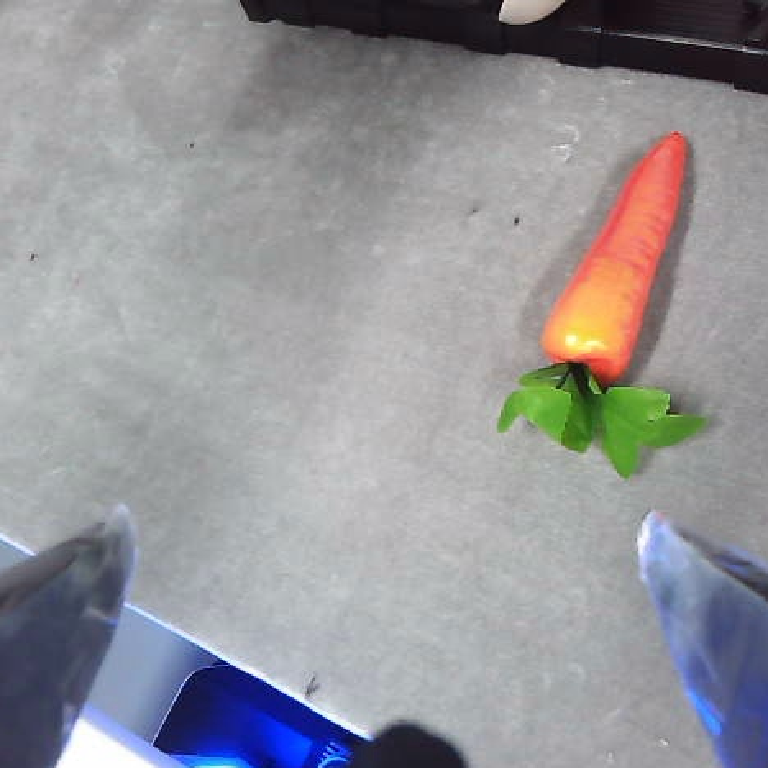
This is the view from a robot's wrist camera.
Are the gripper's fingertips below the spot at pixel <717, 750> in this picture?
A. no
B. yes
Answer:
A.
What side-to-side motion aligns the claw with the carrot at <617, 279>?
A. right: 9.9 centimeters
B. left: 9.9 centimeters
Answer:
A.
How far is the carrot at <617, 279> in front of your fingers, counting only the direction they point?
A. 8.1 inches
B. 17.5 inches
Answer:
A.
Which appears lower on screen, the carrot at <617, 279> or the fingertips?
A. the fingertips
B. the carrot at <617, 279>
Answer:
A.
